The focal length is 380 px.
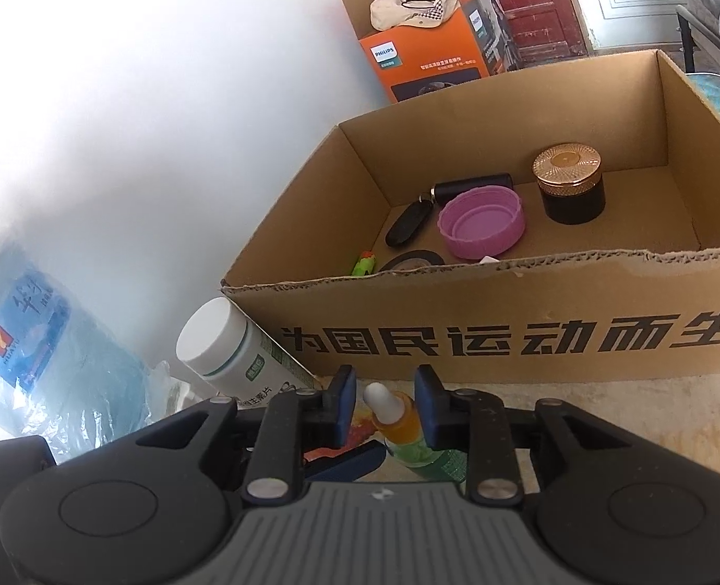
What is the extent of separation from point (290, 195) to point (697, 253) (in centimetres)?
28.3

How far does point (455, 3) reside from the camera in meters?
0.947

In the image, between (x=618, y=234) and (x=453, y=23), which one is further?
(x=453, y=23)

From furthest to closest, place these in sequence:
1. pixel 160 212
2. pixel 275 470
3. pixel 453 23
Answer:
pixel 453 23
pixel 160 212
pixel 275 470

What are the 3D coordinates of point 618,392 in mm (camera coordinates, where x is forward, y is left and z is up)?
(186, -149, -59)

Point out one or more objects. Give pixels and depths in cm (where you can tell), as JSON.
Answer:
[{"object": "plain white wall", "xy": [143, 121], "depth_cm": 77.2}, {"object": "large blue water jug", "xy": [28, 340]}]

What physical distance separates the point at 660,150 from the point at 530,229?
15.1 centimetres

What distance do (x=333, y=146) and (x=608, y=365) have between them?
0.995 feet

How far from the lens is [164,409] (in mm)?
595

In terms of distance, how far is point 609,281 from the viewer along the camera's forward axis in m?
0.130

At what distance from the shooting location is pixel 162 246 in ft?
2.772

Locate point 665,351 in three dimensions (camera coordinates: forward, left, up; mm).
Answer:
(152, -154, -32)

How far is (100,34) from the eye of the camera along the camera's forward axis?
0.629m

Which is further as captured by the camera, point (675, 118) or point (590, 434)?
point (675, 118)

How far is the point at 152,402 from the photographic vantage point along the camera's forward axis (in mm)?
578

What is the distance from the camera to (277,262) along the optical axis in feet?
0.962

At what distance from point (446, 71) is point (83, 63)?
1.133 meters

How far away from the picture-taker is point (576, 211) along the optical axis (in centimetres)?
27.3
